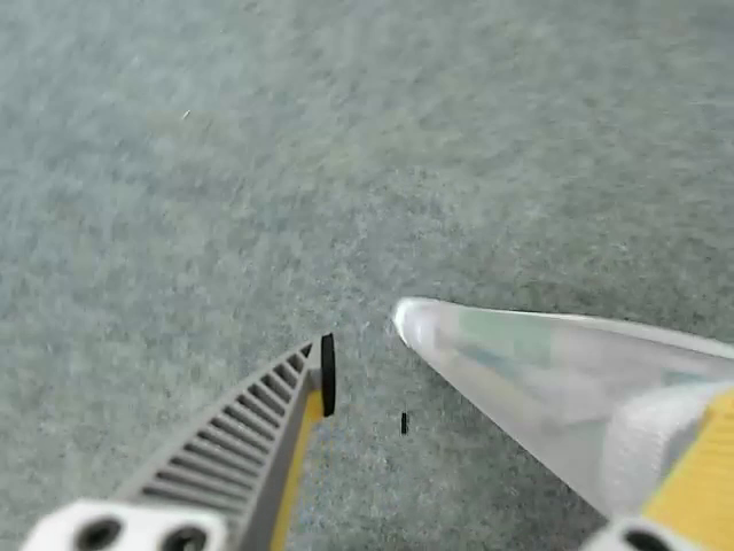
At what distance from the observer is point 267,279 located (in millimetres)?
313

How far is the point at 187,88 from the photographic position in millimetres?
333

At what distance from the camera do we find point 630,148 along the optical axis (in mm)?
362

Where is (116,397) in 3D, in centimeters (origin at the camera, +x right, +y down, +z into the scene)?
(-13.1, 7.1, 29.0)

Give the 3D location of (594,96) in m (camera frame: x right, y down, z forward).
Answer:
(0.168, -0.120, 0.367)

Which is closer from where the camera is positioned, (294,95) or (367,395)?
(367,395)

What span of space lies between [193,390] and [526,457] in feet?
0.654

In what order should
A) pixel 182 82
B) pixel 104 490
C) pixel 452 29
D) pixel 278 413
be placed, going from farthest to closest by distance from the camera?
1. pixel 452 29
2. pixel 182 82
3. pixel 104 490
4. pixel 278 413

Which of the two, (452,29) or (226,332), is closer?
(226,332)

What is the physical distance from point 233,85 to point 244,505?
30.5cm

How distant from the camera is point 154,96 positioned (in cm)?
32.9

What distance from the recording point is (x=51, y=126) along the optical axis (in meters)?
0.318

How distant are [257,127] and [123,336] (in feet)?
0.492

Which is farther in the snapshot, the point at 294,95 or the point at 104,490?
the point at 294,95

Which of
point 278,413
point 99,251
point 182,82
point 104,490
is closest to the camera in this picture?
point 278,413

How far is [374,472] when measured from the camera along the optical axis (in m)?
0.300

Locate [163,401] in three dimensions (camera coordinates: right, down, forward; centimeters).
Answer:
(-10.6, 7.3, 29.2)

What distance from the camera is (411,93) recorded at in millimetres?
351

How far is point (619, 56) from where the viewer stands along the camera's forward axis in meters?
0.377

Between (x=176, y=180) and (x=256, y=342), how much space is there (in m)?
0.111

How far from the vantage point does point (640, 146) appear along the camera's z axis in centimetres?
36.3

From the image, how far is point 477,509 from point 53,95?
35.5 cm

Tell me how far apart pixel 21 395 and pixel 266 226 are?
162mm
